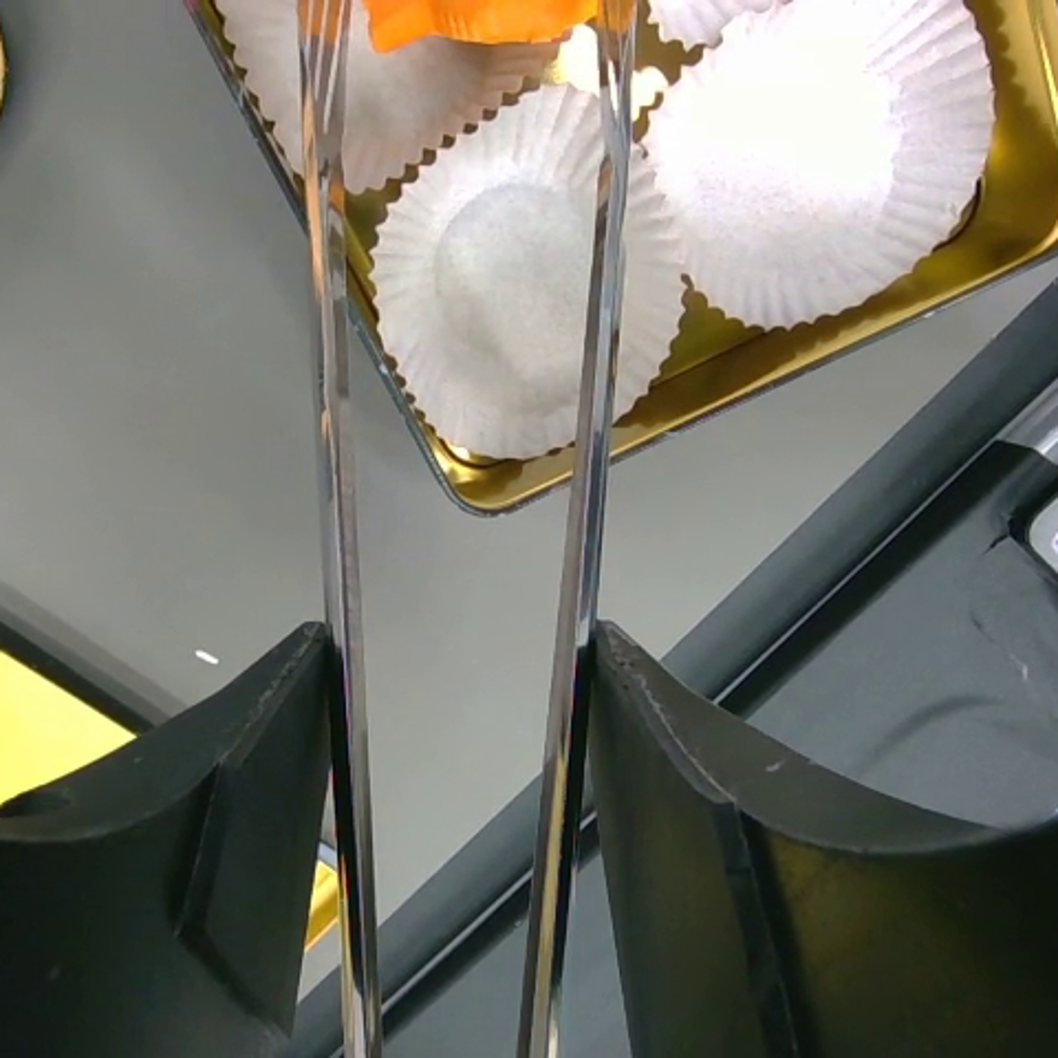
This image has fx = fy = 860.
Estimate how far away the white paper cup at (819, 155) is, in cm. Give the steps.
Physical size ~ 8.3 cm
Edges: (669, 199), (993, 105)
Apparent size = sqrt((993 - 669)**2 + (199 - 105)**2) = 337 px
Depth = focal length * physical size / apparent size = 860 * 8.3 / 337 = 21.2 cm
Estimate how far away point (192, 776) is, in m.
0.08
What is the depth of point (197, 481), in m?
0.27
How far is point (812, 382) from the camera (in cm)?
26.3
